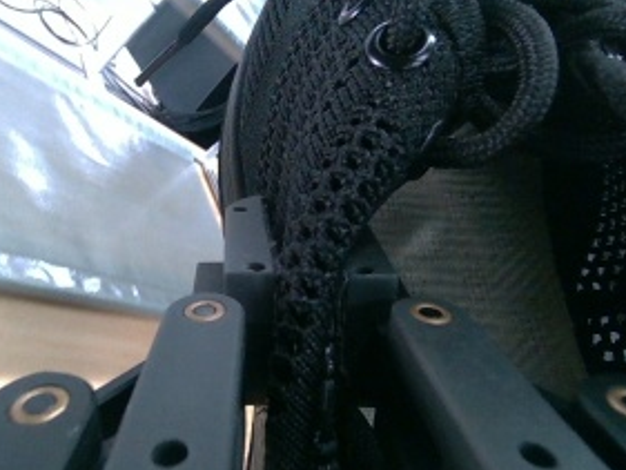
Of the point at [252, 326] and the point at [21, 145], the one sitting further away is the point at [21, 145].
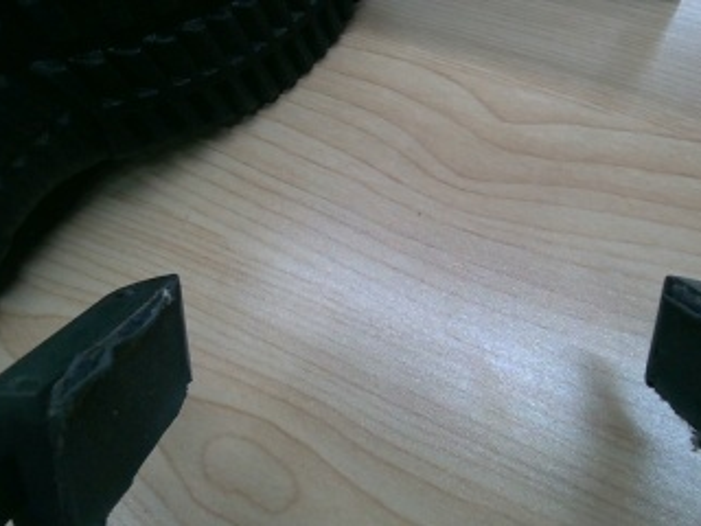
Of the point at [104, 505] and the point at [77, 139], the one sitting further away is the point at [77, 139].
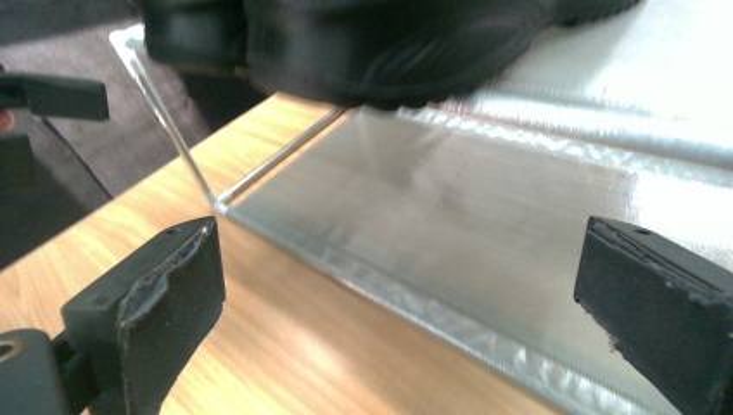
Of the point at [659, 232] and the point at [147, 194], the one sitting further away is the point at [147, 194].
